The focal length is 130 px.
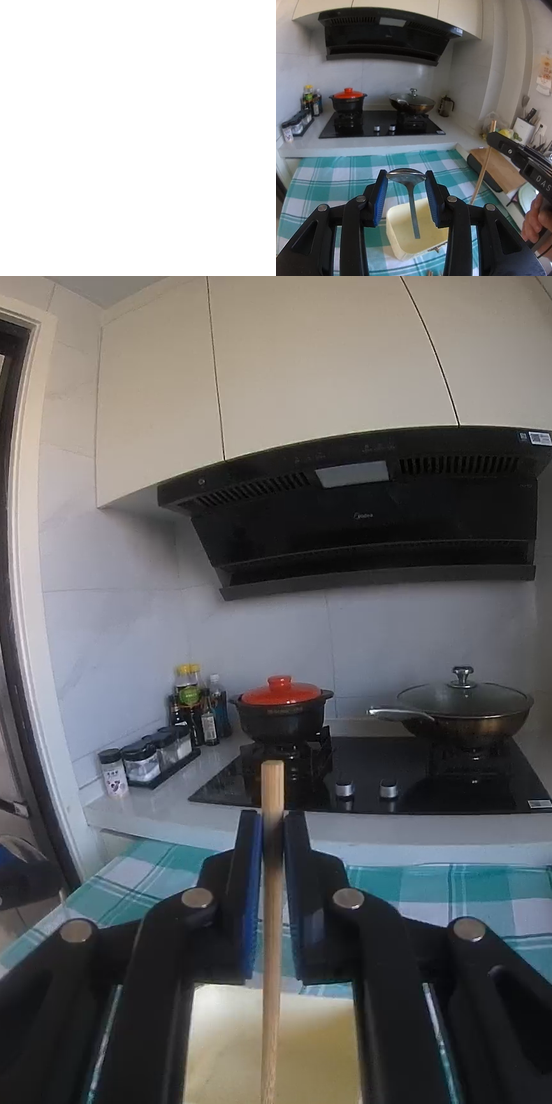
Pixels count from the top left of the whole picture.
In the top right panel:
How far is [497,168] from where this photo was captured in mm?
536

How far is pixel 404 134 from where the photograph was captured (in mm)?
732

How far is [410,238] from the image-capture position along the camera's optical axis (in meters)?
0.296

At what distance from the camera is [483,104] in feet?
2.627

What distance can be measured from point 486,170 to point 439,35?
0.924 metres

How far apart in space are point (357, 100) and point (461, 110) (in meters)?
0.791

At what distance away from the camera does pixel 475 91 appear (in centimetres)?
85.1

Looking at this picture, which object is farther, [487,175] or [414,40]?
[414,40]

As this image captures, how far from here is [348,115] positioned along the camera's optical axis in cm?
72.2

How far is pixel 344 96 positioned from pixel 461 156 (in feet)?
2.513

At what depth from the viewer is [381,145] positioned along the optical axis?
60.5 cm

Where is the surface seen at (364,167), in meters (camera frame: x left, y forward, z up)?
(0.215, 0.530, -0.128)

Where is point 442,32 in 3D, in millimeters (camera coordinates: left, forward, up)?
(-208, 659, 710)

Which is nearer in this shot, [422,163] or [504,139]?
[504,139]

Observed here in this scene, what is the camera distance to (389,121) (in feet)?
2.794

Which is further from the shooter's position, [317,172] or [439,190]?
[317,172]

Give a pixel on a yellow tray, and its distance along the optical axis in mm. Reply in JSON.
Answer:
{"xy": [404, 244], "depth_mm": 277}

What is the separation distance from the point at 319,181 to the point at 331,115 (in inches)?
23.46
